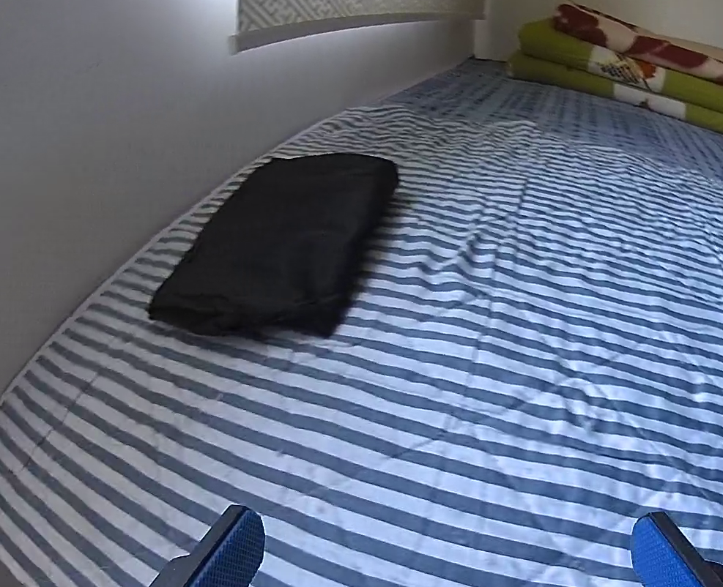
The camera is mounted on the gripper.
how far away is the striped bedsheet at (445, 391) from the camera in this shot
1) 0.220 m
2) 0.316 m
2
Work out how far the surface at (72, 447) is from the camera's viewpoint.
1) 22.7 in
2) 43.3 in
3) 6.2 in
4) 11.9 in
4
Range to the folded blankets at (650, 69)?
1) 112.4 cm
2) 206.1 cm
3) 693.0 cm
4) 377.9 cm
1
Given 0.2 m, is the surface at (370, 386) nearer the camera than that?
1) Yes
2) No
2
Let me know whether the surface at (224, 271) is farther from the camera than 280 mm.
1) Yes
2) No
1
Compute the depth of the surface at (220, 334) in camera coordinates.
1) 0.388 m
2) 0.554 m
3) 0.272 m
1
